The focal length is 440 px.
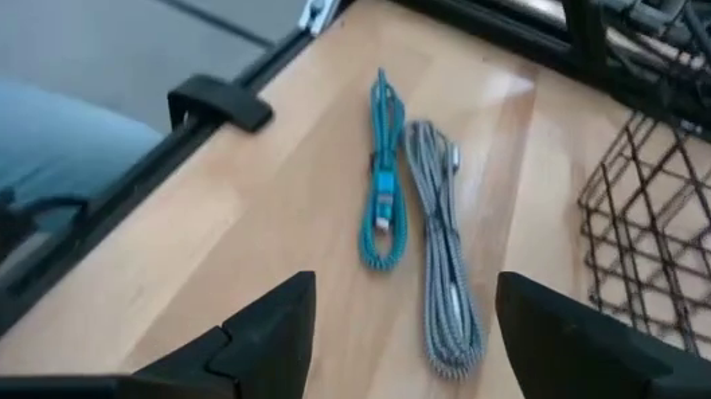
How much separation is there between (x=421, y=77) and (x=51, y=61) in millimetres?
1614

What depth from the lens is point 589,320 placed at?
0.075 meters

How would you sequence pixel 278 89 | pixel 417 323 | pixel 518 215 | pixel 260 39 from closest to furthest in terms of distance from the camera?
pixel 417 323 < pixel 518 215 < pixel 278 89 < pixel 260 39

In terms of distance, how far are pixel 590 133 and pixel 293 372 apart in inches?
13.88

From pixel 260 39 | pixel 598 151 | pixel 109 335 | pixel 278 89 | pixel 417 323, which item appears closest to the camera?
pixel 109 335

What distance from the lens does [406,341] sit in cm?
20.1

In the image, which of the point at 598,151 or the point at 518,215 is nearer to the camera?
the point at 518,215

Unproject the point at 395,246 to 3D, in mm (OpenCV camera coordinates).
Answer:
(21, 25, 229)

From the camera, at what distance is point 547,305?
8.2 cm

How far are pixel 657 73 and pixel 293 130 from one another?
0.357 m

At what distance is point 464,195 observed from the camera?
0.899ft

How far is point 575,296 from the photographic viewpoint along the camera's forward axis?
0.240 m

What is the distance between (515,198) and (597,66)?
20.3cm

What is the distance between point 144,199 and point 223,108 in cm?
7.5

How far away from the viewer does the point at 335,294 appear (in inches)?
8.22

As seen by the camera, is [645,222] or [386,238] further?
[645,222]

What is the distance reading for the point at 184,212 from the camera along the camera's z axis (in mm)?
221

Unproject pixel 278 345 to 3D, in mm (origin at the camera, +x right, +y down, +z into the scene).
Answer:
(-13, 26, 75)

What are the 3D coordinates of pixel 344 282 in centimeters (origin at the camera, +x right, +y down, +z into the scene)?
(-0.5, 4.1, 21.4)

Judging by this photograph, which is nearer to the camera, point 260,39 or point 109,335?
point 109,335

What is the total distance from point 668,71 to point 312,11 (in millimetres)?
336

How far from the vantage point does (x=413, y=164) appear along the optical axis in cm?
26.7

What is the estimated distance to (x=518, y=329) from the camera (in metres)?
0.092
